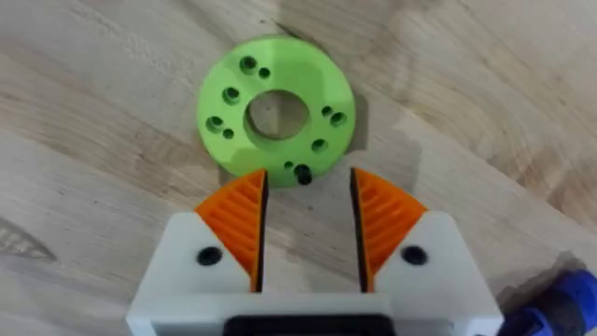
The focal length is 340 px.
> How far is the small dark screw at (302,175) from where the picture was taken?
Roughly 0.203 metres.
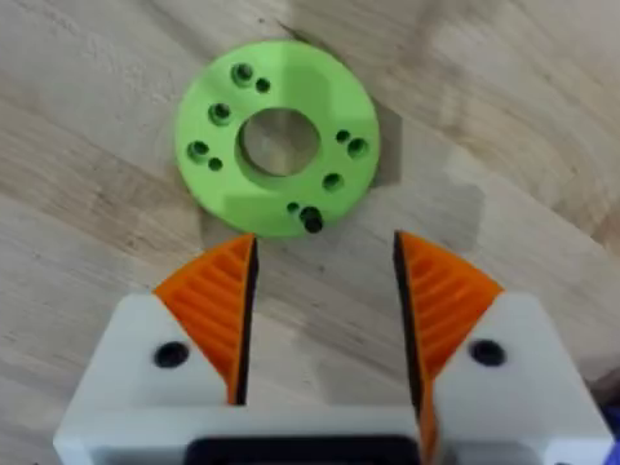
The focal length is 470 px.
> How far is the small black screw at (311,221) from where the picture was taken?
Roughly 0.213 metres.
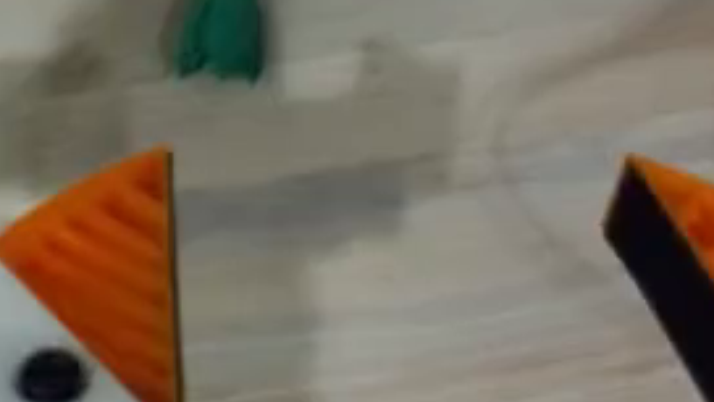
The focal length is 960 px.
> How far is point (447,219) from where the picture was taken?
Roughly 0.419 metres.
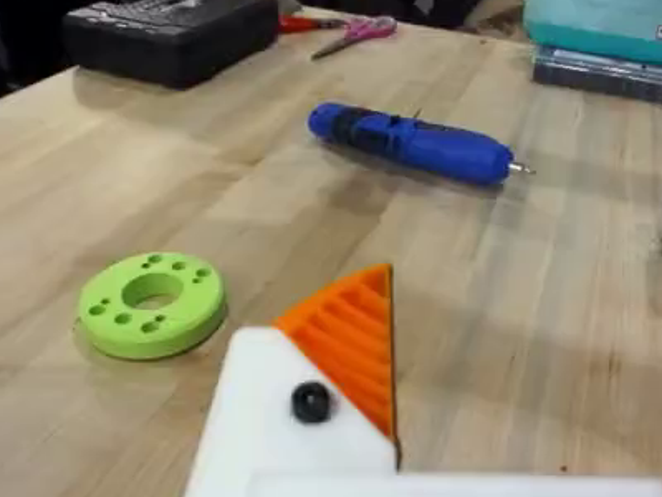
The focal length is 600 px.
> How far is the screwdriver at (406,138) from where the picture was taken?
Roughly 0.560 metres.
